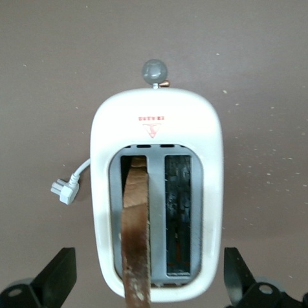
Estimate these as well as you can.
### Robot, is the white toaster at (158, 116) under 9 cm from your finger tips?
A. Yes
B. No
B.

